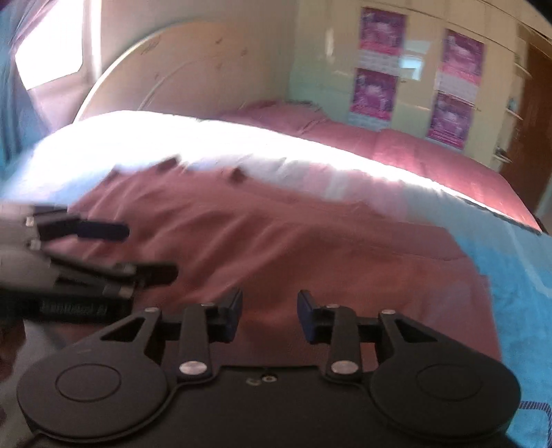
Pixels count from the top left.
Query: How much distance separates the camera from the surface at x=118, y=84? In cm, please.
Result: About 72.5 cm
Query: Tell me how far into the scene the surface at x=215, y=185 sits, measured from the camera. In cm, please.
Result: About 32.5 cm
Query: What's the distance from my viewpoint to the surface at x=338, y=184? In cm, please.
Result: About 34.6 cm
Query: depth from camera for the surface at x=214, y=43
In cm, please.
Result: About 105.8 cm
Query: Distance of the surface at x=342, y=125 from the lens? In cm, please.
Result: About 162.4 cm
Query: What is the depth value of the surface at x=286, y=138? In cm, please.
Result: About 46.9 cm
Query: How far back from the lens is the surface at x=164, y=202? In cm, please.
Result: About 27.5 cm
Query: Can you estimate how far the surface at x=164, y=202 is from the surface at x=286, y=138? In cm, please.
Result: About 28.9 cm
